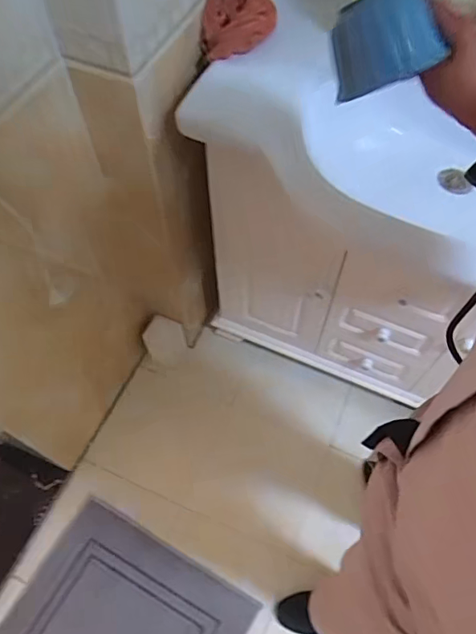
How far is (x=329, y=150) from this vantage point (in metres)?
0.85

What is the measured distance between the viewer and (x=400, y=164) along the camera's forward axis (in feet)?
2.87

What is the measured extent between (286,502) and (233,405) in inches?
12.40

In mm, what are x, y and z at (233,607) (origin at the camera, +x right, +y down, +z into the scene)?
(-9, 687, 1130)

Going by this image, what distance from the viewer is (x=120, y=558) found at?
1179 millimetres

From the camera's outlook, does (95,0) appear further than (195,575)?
No

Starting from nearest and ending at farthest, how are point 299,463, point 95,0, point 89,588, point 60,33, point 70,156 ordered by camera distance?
point 95,0 < point 60,33 < point 70,156 < point 89,588 < point 299,463

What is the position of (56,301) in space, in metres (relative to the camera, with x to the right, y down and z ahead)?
(-0.335, -0.028, 0.896)

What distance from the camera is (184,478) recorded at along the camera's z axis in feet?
4.29

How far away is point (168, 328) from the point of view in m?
1.42

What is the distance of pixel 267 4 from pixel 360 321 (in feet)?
2.19

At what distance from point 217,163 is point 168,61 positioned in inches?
8.13

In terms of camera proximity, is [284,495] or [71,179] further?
[284,495]

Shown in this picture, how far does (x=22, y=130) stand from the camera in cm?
73.2

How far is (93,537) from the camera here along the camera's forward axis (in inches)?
47.22

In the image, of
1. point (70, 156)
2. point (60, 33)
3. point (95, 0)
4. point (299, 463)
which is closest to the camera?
point (95, 0)

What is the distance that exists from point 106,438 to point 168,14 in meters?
1.03

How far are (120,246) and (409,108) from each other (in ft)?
2.28

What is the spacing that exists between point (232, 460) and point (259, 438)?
100 millimetres

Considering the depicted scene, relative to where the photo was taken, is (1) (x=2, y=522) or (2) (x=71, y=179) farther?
(1) (x=2, y=522)

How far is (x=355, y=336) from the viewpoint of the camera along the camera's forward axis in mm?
1174

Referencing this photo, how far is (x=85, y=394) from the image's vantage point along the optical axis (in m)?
1.24

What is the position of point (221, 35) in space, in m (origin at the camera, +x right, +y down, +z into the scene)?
(-0.028, -0.483, 0.821)
